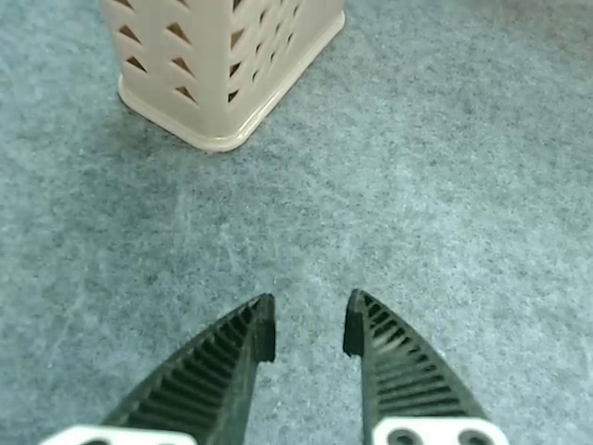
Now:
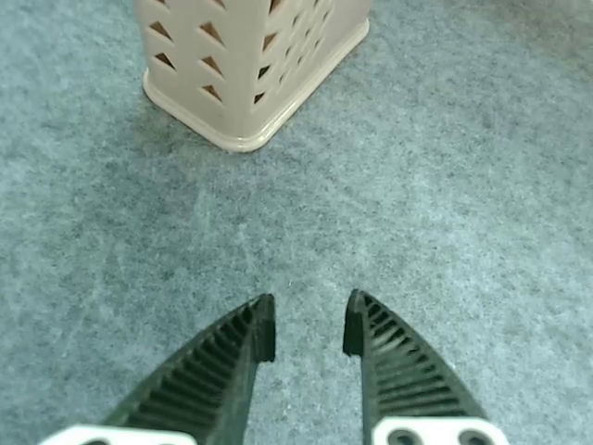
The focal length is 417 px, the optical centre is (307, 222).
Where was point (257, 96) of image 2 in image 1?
[230, 95]
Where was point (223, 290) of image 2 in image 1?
[208, 291]
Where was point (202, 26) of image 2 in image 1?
[169, 27]
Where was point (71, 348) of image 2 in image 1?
[57, 358]
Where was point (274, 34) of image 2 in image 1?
[241, 31]
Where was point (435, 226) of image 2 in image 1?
[419, 215]
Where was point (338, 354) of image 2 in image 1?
[326, 348]
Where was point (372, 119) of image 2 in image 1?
[351, 111]
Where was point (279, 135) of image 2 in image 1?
[258, 133]
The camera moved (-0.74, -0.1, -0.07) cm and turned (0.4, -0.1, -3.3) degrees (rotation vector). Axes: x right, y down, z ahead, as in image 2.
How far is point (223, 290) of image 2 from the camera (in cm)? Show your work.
In image 1: (208, 291)
Lens distortion: small
Corrected for the turn = (208, 291) rotated by (-0.4, 0.1, 3.3) degrees = (205, 288)
Shift in x = 205 − 223 = -18 px
Pixels from centre = 205 − 307 = -102 px
Depth = (focal length × move right − pixels from centre × move ahead) / shift = (417 × (-0.74) − (-102) × (-0.07)) / (-18) = (-308.58 − 7.14) / (-18) = -315.72 / (-18) = 17.5 cm
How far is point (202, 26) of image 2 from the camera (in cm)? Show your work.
In image 1: (169, 27)
Lens distortion: small
Corrected for the turn = (169, 27) rotated by (-0.4, 0.1, 3.3) degrees = (182, 23)
Shift in x = 182 − 202 = -20 px
Pixels from centre = 182 − 307 = -125 px
Depth = (focal length × move right − pixels from centre × move ahead) / shift = (417 × (-0.74) − (-125) × (-0.07)) / (-20) = (-308.58 − 8.75) / (-20) = -317.33 / (-20) = 15.9 cm
